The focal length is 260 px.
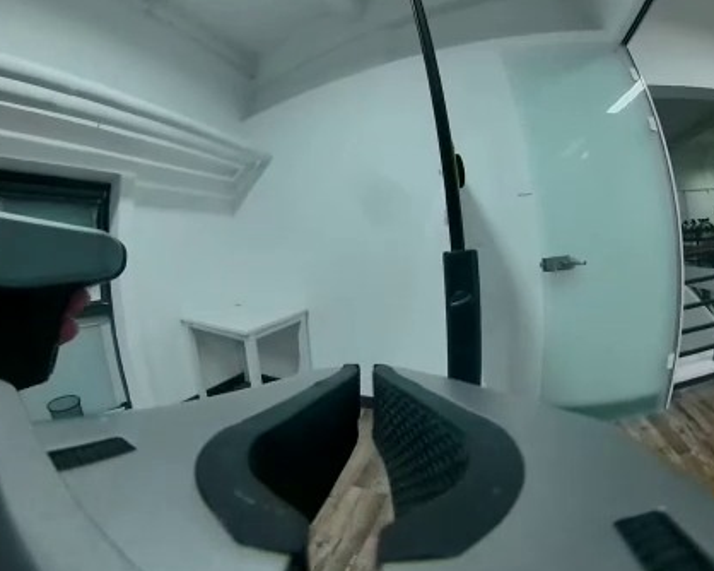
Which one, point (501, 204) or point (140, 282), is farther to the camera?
point (140, 282)

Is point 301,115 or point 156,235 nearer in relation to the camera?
point 156,235

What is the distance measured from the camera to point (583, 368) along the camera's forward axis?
1.319 metres

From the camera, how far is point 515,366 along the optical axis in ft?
4.950

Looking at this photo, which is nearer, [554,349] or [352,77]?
[554,349]

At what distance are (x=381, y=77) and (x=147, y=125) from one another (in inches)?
67.06

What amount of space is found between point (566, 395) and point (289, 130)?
2.900m

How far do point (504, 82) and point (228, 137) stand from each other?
2.020m

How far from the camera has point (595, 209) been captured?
3.762 ft

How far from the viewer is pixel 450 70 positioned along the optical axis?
4.414ft

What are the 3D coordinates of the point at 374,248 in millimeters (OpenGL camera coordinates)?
(124, 251, -1766)

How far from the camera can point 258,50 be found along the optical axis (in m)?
1.963

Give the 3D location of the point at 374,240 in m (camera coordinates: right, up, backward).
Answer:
(0.124, 0.309, -1.756)

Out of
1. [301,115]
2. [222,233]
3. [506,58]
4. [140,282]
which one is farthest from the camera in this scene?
[222,233]

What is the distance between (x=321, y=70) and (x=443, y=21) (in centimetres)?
113.1

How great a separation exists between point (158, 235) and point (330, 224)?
4.413 ft

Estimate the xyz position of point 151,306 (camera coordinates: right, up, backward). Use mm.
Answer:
(-1521, -213, -1653)

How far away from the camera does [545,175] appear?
4.074 feet

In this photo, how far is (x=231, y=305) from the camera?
236.2 cm

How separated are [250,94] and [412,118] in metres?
1.900

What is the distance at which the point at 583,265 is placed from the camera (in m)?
1.238

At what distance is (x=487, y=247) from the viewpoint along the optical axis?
1467 mm

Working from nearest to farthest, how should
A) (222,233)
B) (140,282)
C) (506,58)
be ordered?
(506,58)
(140,282)
(222,233)
